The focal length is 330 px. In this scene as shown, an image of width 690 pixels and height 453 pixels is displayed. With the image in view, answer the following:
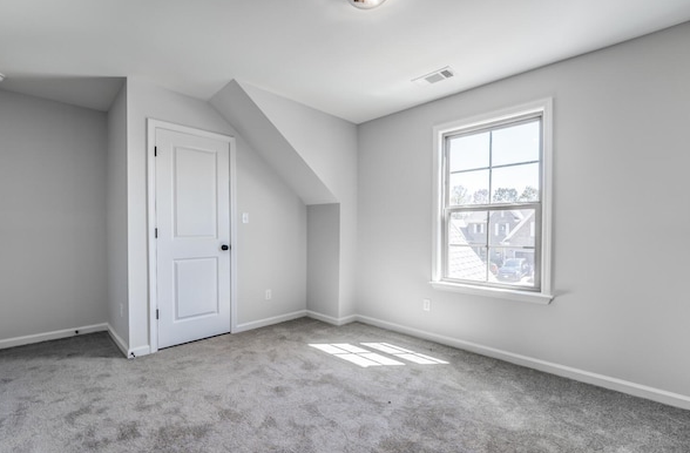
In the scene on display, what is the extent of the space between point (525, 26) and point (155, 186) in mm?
3159

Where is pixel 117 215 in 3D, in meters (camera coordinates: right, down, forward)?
(-2.22, -0.11, 3.18)

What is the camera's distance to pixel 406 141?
11.7 feet

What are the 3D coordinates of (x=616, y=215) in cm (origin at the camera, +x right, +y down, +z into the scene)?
(192, -8, 233)

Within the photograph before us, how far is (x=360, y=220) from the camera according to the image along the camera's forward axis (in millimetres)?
4024

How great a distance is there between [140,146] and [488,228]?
3.23 m

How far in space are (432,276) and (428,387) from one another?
121 cm

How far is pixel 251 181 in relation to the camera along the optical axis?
12.2 ft

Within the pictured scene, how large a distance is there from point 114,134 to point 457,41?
10.9ft

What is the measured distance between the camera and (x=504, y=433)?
5.99 feet

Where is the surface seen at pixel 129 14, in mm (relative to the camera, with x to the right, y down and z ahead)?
(-1305, -1281, 2000)

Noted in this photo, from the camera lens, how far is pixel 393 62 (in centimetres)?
261

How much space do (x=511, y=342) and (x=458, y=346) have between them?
491 millimetres

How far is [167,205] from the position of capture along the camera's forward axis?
10.1 ft

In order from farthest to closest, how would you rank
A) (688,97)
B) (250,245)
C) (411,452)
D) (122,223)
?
(250,245), (122,223), (688,97), (411,452)

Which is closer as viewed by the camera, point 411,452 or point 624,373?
point 411,452

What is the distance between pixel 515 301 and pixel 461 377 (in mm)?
807

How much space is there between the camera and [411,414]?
201cm

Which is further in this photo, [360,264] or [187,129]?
[360,264]

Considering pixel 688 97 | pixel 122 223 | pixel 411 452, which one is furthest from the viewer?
pixel 122 223

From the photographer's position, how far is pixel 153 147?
2971mm

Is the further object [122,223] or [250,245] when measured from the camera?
[250,245]

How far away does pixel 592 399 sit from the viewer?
86.1 inches
